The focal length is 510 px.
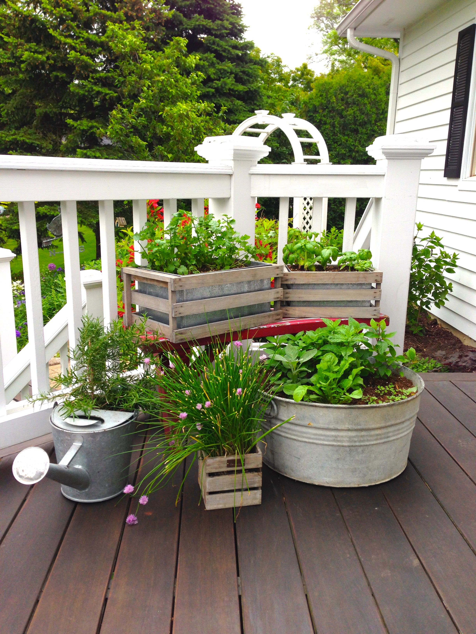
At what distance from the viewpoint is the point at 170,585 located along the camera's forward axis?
1248 mm

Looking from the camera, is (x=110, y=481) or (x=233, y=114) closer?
(x=110, y=481)

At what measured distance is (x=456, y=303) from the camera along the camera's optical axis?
4496mm

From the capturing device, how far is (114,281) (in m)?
1.92

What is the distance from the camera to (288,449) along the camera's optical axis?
1.65m

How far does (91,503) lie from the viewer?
157 centimetres

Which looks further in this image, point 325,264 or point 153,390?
point 325,264

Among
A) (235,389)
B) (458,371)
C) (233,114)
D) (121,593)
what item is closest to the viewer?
(121,593)

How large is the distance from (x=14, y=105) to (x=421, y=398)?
9073mm

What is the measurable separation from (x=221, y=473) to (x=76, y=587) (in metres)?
0.51

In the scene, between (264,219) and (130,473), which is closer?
(130,473)

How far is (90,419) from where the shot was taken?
60.4 inches

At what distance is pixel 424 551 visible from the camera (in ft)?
4.53

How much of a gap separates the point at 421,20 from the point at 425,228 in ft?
7.40

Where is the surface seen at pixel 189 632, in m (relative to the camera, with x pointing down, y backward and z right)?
(0.69, -1.12, -0.11)

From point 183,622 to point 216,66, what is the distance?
12490 millimetres

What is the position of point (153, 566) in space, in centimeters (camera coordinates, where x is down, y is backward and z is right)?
(64, -131, -22)

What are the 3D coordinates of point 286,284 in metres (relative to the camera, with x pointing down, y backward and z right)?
(-0.13, -2.02, 0.19)

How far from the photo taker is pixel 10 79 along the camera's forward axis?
884 centimetres

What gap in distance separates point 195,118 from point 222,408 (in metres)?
7.60

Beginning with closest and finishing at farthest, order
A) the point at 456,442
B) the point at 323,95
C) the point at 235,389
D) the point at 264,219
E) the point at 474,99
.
the point at 235,389
the point at 456,442
the point at 474,99
the point at 264,219
the point at 323,95

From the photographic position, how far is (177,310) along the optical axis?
1.67 m

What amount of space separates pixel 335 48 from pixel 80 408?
22.2 meters
